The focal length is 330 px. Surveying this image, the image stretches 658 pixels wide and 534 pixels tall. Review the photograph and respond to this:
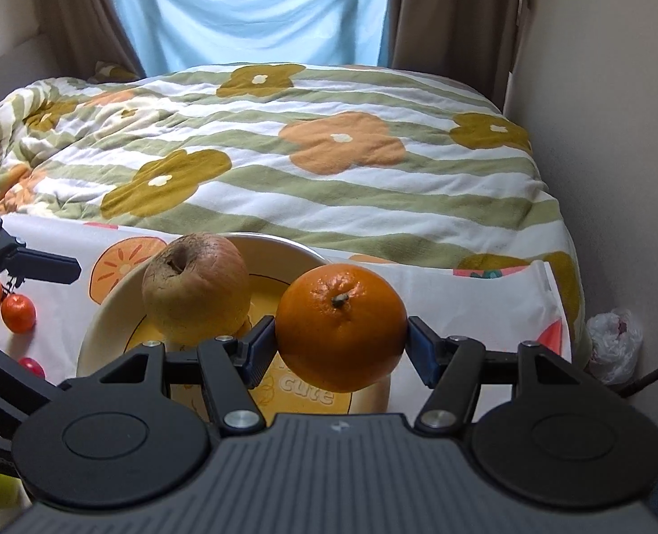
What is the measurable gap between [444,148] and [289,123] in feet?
1.233

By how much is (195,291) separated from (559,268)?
1.696 ft

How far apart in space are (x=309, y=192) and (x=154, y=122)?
610 millimetres

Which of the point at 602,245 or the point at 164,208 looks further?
the point at 602,245

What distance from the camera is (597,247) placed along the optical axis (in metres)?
0.621

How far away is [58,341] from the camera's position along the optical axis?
21.2 cm

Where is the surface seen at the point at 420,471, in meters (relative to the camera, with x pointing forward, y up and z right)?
(0.046, -0.034, 0.015)

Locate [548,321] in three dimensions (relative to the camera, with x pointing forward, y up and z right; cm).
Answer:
(20.2, -4.2, 15.7)

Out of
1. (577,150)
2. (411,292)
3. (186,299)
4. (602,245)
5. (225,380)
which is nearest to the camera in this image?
(225,380)

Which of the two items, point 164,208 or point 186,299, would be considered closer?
point 186,299

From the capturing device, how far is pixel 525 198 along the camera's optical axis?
55.8 centimetres

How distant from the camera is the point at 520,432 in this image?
5.0 centimetres

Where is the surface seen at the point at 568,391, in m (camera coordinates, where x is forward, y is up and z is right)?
(0.058, -0.029, 0.054)

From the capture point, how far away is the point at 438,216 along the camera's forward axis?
55.1cm

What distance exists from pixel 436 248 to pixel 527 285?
0.927ft

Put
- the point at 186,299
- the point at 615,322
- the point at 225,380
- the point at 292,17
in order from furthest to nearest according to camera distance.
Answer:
1. the point at 292,17
2. the point at 615,322
3. the point at 186,299
4. the point at 225,380

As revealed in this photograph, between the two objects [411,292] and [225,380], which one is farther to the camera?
[411,292]

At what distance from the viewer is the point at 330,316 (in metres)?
0.118

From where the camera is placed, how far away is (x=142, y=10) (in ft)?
3.376

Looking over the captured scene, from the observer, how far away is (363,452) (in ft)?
0.168

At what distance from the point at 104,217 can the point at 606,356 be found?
3.446ft

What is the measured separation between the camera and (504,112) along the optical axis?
1.078 metres

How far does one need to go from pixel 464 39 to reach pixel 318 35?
0.603m
